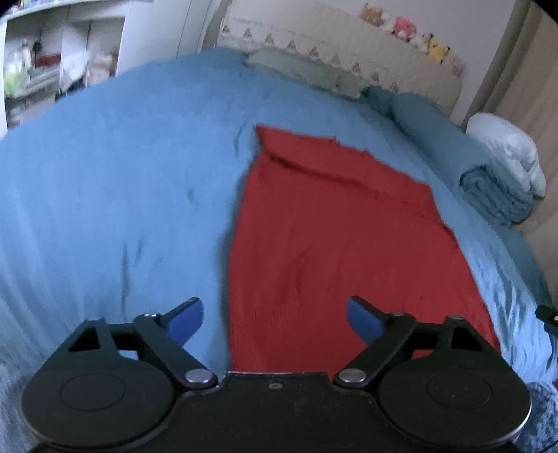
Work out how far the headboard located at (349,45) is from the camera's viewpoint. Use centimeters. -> roughly 131.2 centimeters
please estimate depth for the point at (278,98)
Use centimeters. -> roughly 78.1 centimeters
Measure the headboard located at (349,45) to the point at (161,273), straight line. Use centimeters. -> roughly 179.2 centimeters
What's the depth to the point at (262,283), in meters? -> roughly 0.248 meters
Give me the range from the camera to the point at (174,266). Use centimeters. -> roughly 23.4 centimeters
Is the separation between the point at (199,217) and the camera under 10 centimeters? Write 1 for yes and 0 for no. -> 0
